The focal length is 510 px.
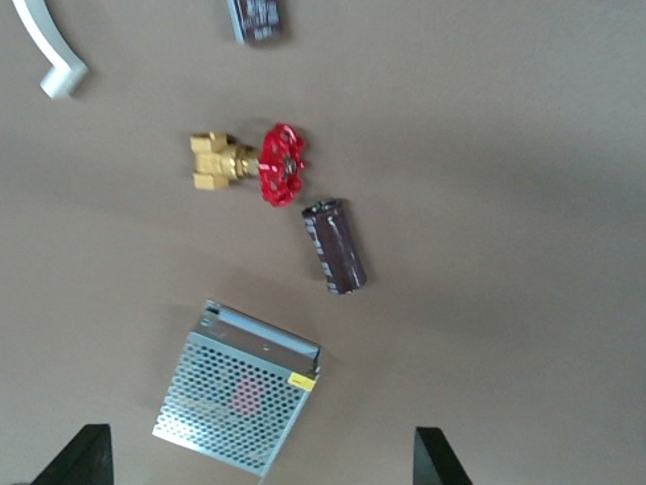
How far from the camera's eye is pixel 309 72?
0.33 metres

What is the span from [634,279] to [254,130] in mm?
287

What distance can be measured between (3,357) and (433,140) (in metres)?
0.40

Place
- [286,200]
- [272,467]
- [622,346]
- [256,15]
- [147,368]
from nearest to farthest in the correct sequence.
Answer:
[256,15] → [286,200] → [622,346] → [147,368] → [272,467]

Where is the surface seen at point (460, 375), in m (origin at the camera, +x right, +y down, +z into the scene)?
(0.109, 0.106, 0.408)

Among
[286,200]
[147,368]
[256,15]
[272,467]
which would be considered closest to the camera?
[256,15]

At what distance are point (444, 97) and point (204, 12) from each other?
0.529 ft

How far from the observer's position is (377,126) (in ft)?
1.12

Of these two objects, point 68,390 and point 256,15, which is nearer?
point 256,15

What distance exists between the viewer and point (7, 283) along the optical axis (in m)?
0.40

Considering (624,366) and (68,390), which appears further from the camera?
(68,390)

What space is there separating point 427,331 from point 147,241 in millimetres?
224

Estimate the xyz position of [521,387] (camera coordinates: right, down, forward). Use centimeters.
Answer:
(15.7, 11.5, 40.9)

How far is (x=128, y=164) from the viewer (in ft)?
1.18

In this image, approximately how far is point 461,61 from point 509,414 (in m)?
0.28

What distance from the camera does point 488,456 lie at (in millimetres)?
436

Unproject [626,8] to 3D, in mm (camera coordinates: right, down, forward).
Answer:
(176, -136, 311)

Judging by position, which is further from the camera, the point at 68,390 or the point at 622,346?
the point at 68,390

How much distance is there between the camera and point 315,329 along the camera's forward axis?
15.79 inches

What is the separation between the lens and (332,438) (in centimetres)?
43.9

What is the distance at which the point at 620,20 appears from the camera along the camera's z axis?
31.3cm

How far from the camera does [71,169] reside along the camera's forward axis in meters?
0.36

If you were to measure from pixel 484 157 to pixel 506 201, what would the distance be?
35 mm
